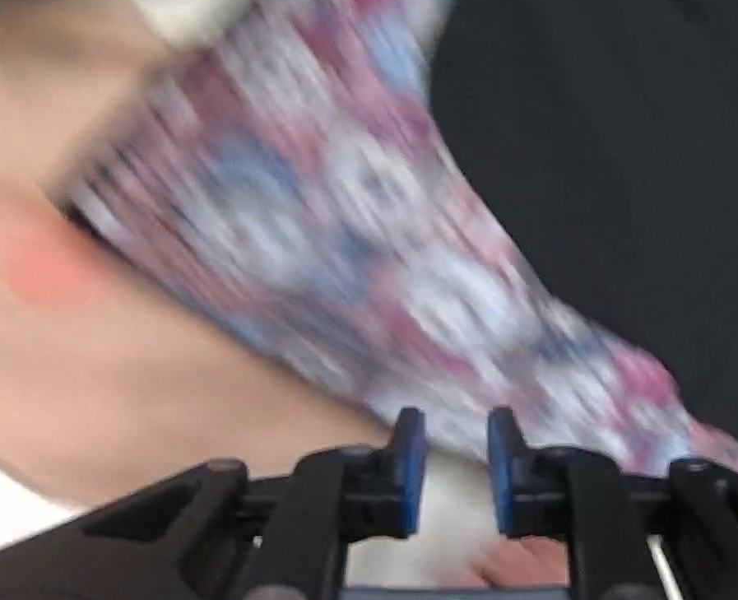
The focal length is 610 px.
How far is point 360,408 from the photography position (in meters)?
0.179

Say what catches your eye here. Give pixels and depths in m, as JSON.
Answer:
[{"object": "shorts", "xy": [609, 109], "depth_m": 0.265}]

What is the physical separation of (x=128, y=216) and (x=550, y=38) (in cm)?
20.8

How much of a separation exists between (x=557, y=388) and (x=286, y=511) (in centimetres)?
15.3

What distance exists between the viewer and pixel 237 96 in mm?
185

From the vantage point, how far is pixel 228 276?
172 mm

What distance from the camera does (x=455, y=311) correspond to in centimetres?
20.5

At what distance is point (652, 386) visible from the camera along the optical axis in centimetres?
22.7

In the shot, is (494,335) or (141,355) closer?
(141,355)

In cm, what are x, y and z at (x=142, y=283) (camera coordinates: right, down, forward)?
(-6.3, -0.4, 16.3)

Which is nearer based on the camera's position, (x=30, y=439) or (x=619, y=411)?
(x=30, y=439)

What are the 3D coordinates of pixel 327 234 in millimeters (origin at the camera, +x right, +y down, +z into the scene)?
(-13, -20, 191)

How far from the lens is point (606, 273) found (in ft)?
0.770

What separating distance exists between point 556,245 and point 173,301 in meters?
0.143

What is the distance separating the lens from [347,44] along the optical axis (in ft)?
0.702

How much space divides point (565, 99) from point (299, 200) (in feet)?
0.460

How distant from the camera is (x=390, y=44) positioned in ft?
0.730

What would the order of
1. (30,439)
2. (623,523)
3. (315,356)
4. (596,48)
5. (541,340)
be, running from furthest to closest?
1. (596,48)
2. (541,340)
3. (315,356)
4. (30,439)
5. (623,523)
